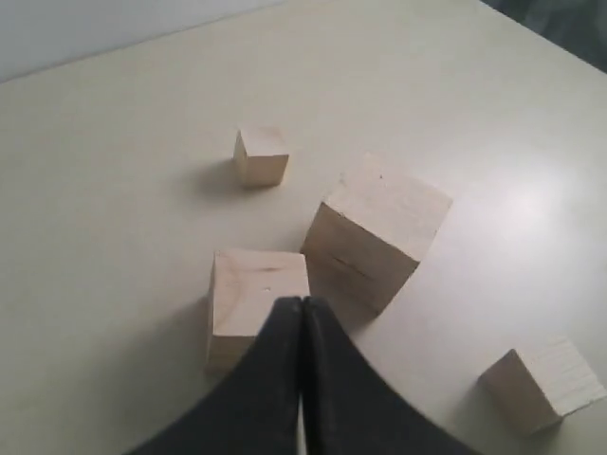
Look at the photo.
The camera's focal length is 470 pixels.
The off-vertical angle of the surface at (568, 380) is 83 deg.
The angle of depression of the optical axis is 50 deg.
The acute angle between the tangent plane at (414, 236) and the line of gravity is 88 deg.
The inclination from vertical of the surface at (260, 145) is 89 deg.
